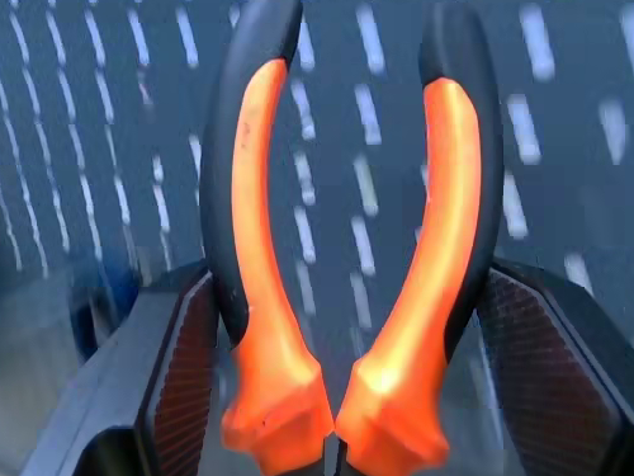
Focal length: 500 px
Question: What's the distance to the point at (505, 264) from the camera position?
Answer: 0.089 m

Question: Depth estimate for the point at (72, 408), please.
Answer: 0.061 m

Question: How far into the scene is the point at (429, 378), counting from the camera?
Answer: 0.082 m

Question: Which object lies further away from the lens, the point at (118, 373) or the point at (161, 60)?
Answer: the point at (161, 60)

Question: Checking: how far is the point at (321, 229) from my camera right now?
Answer: 0.155 m

Question: Measure the straight-line distance from the point at (118, 373) to the point at (429, 378).
Answer: 0.048 m

